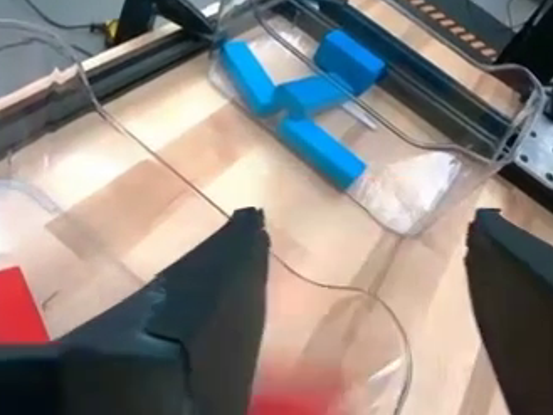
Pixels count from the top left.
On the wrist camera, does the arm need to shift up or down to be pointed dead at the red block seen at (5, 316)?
down
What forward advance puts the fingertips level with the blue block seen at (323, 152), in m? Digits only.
0.302
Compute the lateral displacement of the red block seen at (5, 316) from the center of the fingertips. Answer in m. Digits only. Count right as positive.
-0.158
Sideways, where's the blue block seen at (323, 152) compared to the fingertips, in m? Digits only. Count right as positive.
-0.008
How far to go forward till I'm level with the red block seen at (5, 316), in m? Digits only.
0.113
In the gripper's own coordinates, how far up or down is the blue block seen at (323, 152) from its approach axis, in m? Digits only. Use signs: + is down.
0.101
